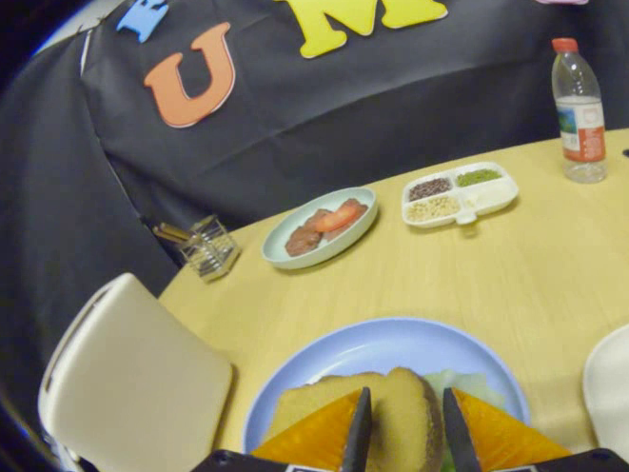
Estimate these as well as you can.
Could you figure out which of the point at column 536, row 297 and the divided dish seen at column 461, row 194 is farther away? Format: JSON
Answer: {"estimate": "divided dish seen at column 461, row 194"}
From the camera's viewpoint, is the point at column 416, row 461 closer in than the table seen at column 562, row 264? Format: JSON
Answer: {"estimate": true}
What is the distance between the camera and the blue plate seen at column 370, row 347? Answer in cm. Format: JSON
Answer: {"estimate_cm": 22.4}
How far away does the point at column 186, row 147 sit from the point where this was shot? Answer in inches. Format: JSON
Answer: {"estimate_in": 31.1}
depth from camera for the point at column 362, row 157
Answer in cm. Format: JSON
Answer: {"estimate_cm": 69.3}
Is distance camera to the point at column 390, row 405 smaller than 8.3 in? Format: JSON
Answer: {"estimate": true}
